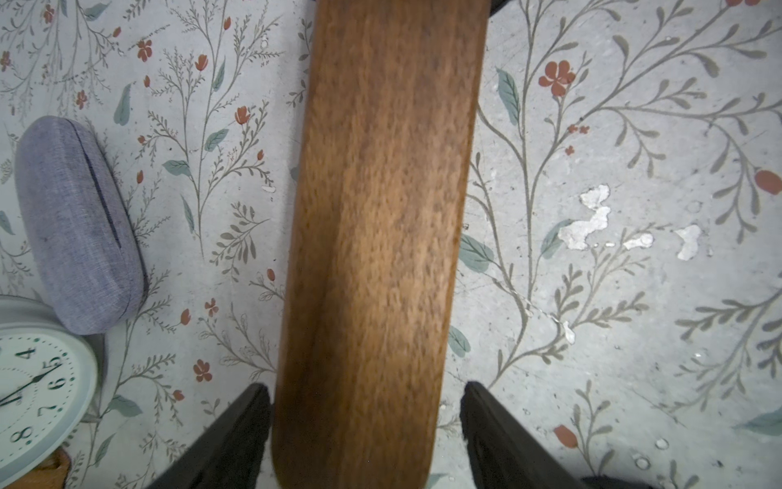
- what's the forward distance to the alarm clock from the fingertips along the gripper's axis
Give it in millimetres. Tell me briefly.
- Roughly 66 millimetres.
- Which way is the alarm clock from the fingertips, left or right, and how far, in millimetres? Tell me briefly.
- Roughly 215 millimetres to the left.
